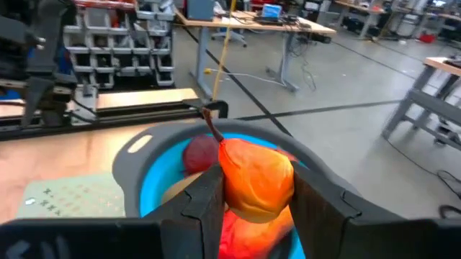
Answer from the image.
A shout from the camera bounces off each object. Which of the dark red ball @ (199, 153) or the small orange fruit @ (255, 180) sends its echo back slower?
the dark red ball
Would an on-camera flash light the small orange fruit @ (255, 180) less strongly than the dark red ball @ (199, 153)?
no
